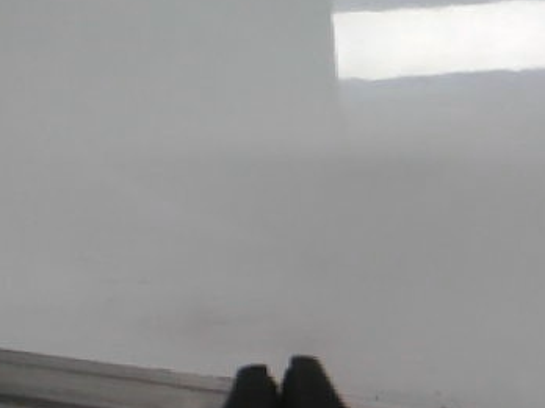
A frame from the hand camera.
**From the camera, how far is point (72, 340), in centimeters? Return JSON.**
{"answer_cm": 18}

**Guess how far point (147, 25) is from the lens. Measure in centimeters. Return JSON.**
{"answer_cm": 20}

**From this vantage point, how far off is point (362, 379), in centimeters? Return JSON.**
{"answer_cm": 16}

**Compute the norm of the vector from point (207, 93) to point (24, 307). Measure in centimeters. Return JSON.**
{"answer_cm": 7}

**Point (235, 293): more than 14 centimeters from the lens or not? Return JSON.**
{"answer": true}

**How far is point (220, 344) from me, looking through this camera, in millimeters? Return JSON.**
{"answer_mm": 171}

